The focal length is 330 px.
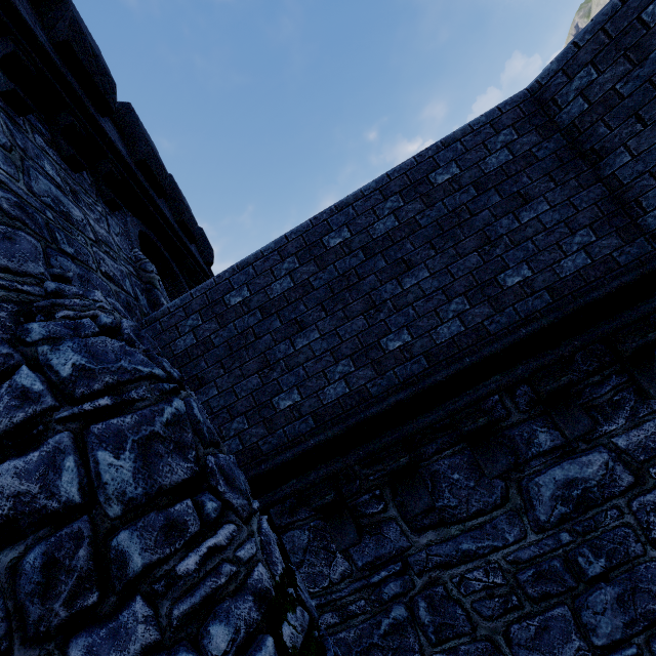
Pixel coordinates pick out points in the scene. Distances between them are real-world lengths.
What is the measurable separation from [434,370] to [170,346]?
11.2ft

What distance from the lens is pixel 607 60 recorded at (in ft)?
11.3

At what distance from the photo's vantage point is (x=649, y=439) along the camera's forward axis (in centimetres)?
371

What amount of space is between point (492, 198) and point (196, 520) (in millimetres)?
4347

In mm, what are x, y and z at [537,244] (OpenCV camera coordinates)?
(2384, -950, 3730)

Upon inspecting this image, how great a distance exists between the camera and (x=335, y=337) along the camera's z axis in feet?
13.2

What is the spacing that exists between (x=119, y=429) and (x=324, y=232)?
310 centimetres

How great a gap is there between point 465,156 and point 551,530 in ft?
14.8

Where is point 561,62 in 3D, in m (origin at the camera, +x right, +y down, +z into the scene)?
(2.63, -3.00, 3.70)

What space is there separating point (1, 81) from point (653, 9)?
6.94m

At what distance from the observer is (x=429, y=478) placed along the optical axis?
13.4ft

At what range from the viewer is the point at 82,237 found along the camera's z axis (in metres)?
4.19

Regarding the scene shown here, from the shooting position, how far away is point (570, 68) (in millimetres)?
3658

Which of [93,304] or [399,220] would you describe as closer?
[93,304]

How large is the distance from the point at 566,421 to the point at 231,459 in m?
3.70

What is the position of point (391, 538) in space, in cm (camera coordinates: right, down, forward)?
(78, 262, 407)

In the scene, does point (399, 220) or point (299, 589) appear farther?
point (399, 220)

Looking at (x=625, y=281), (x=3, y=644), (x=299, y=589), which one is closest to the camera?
(x=3, y=644)

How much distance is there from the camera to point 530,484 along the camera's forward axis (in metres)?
3.87

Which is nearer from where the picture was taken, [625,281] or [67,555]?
[67,555]

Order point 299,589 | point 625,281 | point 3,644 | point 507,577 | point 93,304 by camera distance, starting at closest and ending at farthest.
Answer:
point 3,644, point 299,589, point 93,304, point 625,281, point 507,577

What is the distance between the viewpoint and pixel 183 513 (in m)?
2.18

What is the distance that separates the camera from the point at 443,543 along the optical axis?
3961 millimetres
